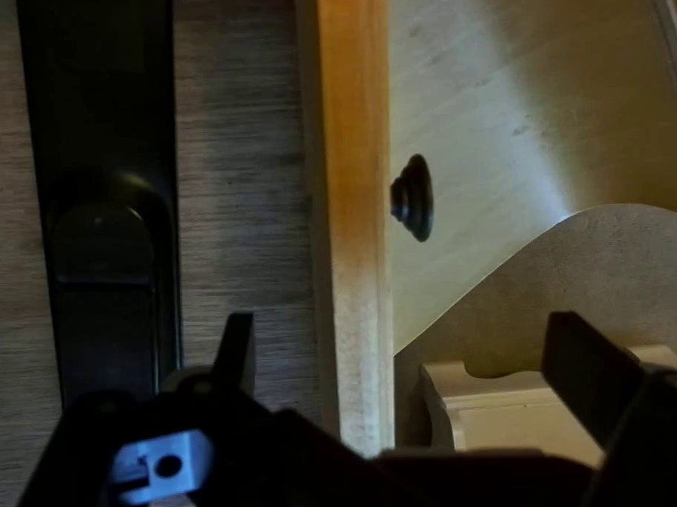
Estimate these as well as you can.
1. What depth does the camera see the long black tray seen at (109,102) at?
approx. 178 mm
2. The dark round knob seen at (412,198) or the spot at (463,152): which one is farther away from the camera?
the spot at (463,152)
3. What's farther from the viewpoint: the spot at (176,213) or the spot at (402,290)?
the spot at (402,290)
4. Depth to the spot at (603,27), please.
approx. 386 mm
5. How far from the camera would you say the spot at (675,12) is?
approx. 340 mm
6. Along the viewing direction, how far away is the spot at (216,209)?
approx. 209 mm
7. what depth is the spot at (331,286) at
approx. 137 mm
